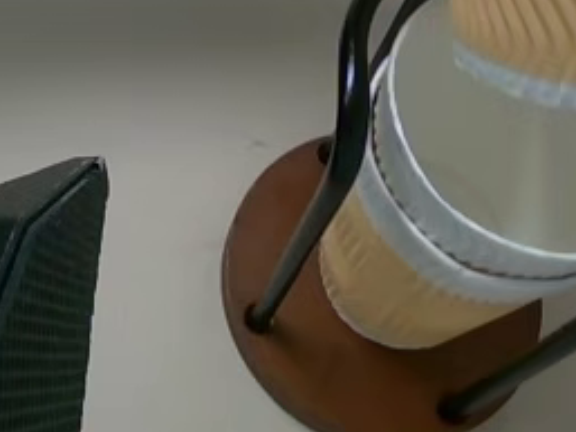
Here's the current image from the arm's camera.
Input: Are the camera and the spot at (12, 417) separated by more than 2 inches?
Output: Yes.
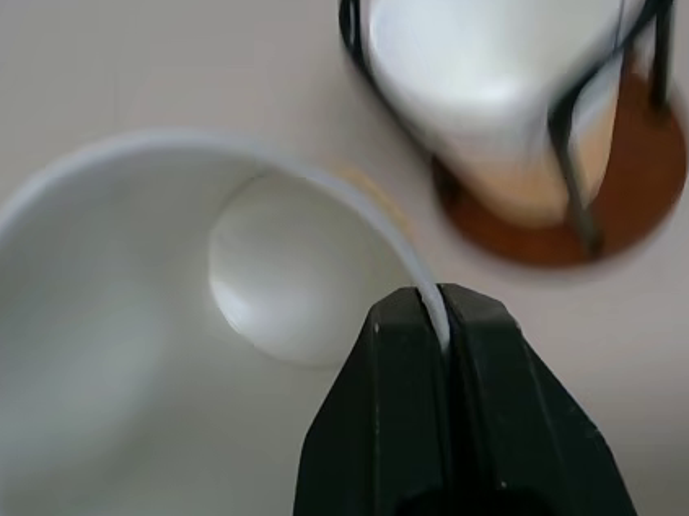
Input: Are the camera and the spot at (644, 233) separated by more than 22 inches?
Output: No.
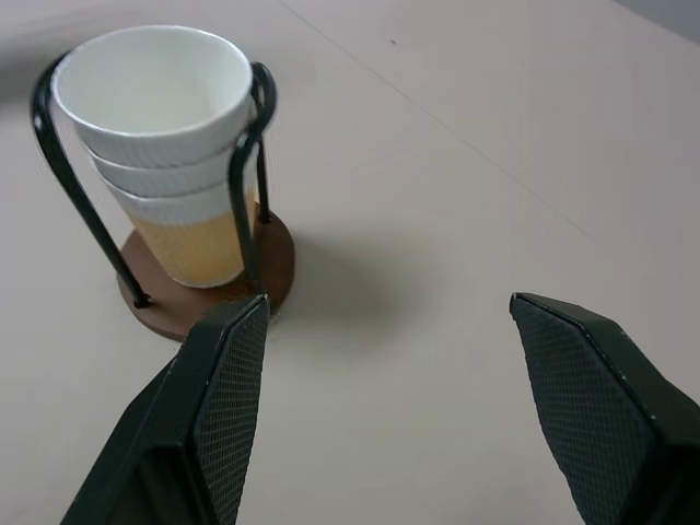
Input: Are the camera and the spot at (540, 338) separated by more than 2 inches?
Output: Yes.
